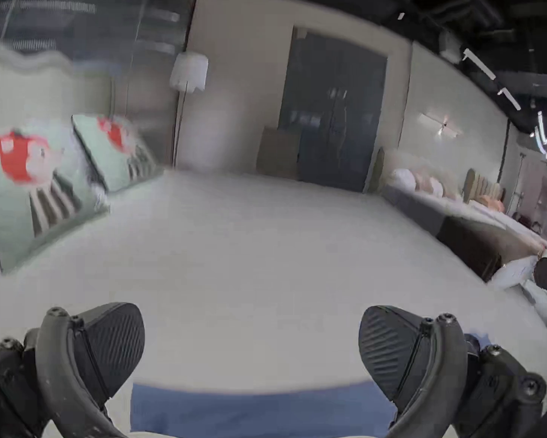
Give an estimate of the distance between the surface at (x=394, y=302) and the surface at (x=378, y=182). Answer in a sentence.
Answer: I'd say 2.81 m.
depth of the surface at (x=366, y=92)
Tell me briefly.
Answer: Roughly 2.51 m from the viewpoint.
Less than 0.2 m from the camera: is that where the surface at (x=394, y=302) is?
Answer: No.
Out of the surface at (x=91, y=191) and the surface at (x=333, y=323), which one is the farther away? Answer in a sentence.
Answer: It would be the surface at (x=91, y=191).
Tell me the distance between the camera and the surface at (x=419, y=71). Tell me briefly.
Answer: 2.35 m or so.
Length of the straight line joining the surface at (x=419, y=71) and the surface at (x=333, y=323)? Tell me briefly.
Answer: About 3.91 m apart.
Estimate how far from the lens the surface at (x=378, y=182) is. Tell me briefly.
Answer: Roughly 2.85 m from the viewpoint.
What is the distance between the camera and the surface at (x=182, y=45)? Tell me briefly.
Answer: Approximately 1.94 m.
